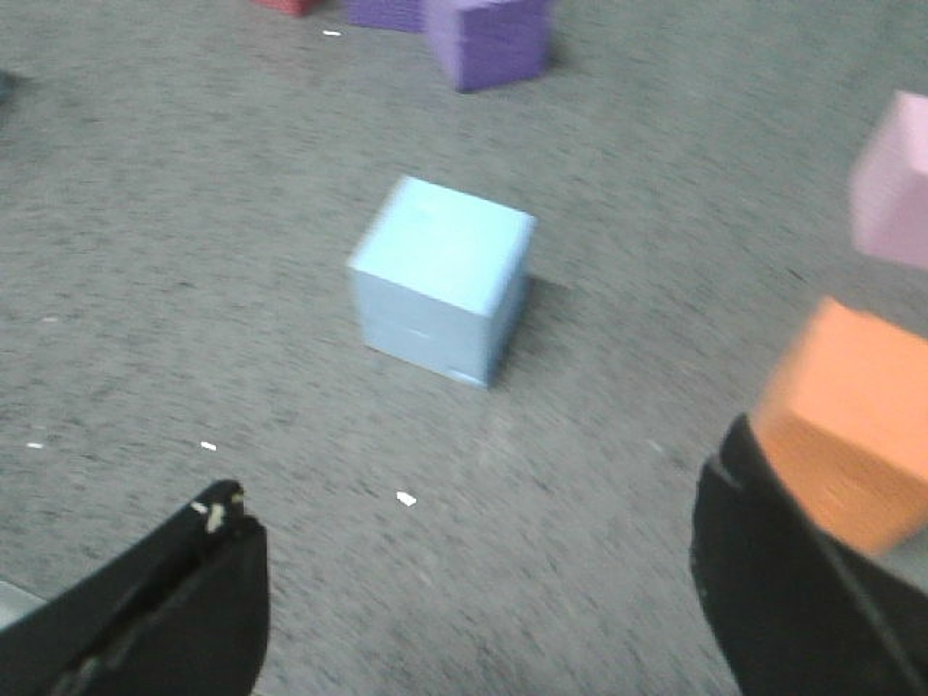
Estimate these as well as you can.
Prompt: Compared with the jaws, is the red-pink cube @ (891, 170) on the left or the right?
Response: Looks like right.

Prompt: Tell me whether the hand should shift up or down, as the wrist camera sees it, to point at the red-pink cube @ (891, 170).
Response: That's a move up.

Prompt: Estimate the distance from the camera to the orange cube @ (838, 421).
Response: About 0.260 meters from the camera.

